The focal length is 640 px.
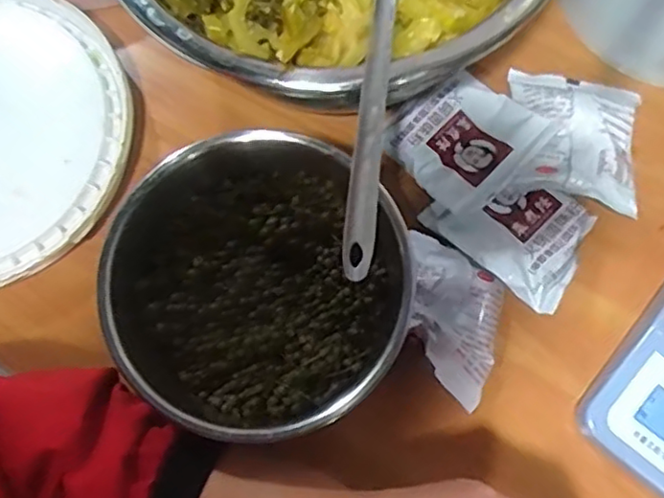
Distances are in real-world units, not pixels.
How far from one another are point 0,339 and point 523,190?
34.6 centimetres

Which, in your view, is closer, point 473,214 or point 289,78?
point 289,78

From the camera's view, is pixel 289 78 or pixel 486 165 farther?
pixel 486 165

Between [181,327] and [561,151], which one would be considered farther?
[561,151]

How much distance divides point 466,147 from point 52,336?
29.6 cm

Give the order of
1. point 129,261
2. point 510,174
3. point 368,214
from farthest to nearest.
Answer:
point 510,174 > point 129,261 > point 368,214

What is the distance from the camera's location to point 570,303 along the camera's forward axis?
397mm

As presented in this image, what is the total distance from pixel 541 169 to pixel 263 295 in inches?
7.22

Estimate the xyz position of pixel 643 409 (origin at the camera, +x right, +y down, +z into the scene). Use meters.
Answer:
(0.173, 0.089, 0.359)

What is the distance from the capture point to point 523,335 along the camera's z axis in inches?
15.47

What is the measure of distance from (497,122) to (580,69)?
0.256 ft

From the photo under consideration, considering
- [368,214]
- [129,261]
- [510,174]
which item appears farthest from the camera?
[510,174]

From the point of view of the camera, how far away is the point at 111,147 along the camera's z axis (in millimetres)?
413

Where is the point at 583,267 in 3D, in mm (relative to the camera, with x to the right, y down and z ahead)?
(157, 12, 401)

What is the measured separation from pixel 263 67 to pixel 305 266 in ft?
0.37

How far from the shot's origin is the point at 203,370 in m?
0.36

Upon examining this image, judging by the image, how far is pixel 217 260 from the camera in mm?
362

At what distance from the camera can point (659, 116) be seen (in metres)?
0.42

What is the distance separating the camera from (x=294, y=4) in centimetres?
31.0

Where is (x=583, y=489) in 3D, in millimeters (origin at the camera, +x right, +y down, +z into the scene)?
(145, 139, 374)

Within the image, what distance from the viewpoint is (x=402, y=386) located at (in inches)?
15.00

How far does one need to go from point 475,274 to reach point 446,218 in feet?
0.13

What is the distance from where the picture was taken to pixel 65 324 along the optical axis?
0.42 m
